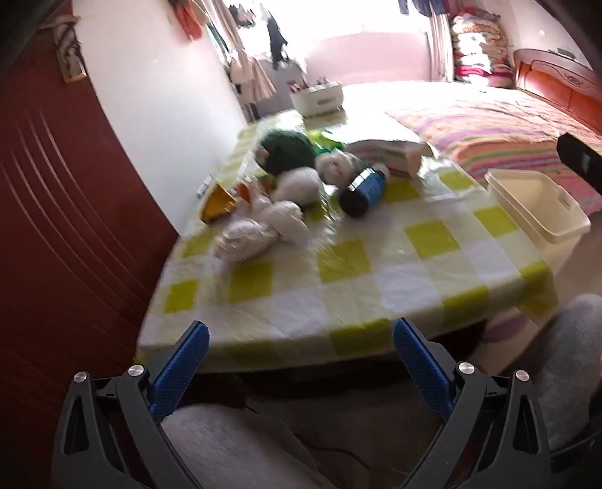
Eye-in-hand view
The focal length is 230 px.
Question: Estimate the true distance between the spot at pixel x=113, y=328 and the spot at pixel x=215, y=300. Roughly is fine.
Answer: 19 cm

Question: Estimate how far the spot at pixel x=241, y=178 lies from the spot at pixel x=387, y=238 in the physical scene. Roughly is fine.
Answer: 38 cm

Question: Give me the depth of the spot at pixel x=409, y=249. Roughly is fine.
Answer: 24 cm

Question: Say how far the spot at pixel x=295, y=365 is from the spot at pixel x=409, y=249. Roughly is fine.
Answer: 18 cm

Question: What depth does the camera see the spot at pixel x=295, y=365 at? Roughly is fine.
Answer: 22 cm

Question: Guess how far the spot at pixel x=215, y=300 is from the lens. Roughly is fine.
Answer: 27 cm

Question: Depth-wise, the spot at pixel x=113, y=328 or the spot at pixel x=449, y=253: which comes first?
Answer: The spot at pixel x=449, y=253

Question: What's the distance from my viewpoint to the spot at pixel x=387, y=238? Roughly is fine.
Answer: 26 cm

